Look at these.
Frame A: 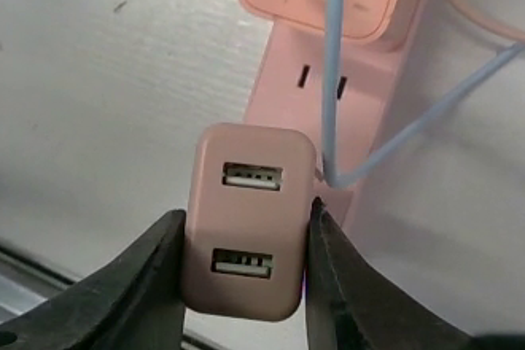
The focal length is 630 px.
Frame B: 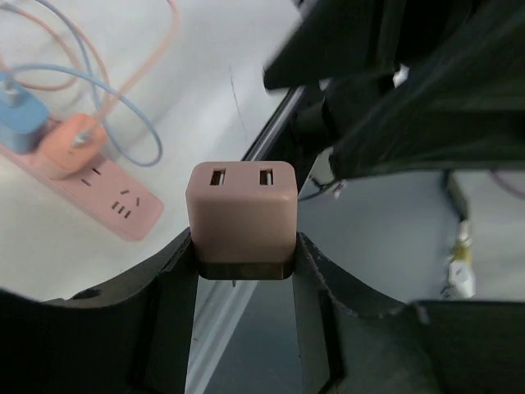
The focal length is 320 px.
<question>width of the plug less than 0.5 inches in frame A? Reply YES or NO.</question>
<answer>NO</answer>
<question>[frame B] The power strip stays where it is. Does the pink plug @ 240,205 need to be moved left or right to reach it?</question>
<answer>Left</answer>
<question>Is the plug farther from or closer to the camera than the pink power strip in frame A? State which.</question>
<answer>Closer</answer>
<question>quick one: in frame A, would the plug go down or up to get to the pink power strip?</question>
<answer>Up</answer>
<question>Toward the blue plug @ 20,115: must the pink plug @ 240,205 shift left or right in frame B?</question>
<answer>Left</answer>
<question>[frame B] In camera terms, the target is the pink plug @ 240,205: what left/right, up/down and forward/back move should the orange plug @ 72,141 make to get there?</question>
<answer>Right 4.7 inches; down 1.6 inches; back 4.0 inches</answer>
